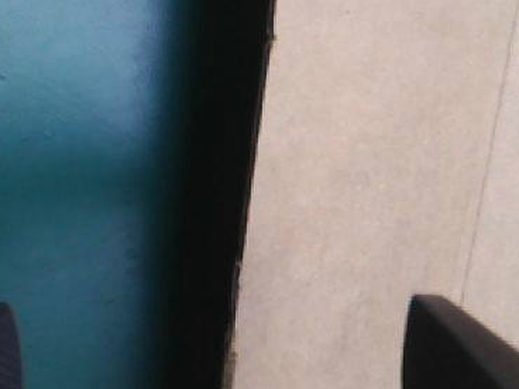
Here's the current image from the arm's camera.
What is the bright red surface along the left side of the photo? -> The surface along the left side is blue-teal, not red, and it looks smooth and slightly shiny.
Up or down, going by the wrist camera, to point the end effector at the spot seen at (397, 145)? -> up
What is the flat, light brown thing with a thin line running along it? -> It looks like a piece of cardboard.
What's the approach distance from the fingertips to the spot seen at (397, 145)? Round it. Say it as you would aloud. -> seven centimetres
What lateral offset separates the spot seen at (397, 145) from the gripper's fingertips? Round it. Say it as you would aloud. -> right by five centimetres
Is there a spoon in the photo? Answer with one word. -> No
